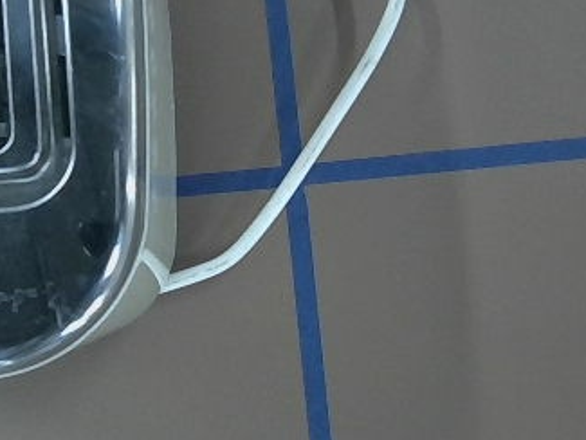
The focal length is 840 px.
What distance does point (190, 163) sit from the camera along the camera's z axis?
0.395m

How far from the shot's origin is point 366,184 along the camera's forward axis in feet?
1.313

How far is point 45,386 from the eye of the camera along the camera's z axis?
383 mm

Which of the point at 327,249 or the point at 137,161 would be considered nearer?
the point at 137,161

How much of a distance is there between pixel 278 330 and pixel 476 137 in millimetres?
131

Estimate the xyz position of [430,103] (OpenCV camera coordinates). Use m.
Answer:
(0.065, -0.055, 0.405)

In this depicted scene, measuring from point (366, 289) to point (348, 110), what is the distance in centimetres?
8.5

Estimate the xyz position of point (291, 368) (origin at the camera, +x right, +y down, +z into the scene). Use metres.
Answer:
(-0.001, 0.070, 0.391)

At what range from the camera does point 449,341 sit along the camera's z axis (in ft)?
1.304

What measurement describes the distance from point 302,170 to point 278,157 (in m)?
0.016

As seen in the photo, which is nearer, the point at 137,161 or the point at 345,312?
the point at 137,161

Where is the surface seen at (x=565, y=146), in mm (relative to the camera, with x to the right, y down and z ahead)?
(128, -34, 408)

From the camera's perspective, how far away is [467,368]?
0.397 meters

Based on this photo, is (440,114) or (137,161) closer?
(137,161)

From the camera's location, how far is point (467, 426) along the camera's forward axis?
39.5 cm

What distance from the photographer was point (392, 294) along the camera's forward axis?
1.303ft

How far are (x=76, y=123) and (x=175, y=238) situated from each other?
0.542ft

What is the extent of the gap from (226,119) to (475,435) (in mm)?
188

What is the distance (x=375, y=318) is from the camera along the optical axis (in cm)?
39.6

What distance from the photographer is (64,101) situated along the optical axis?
0.688 ft

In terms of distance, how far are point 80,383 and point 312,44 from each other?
19.5 centimetres
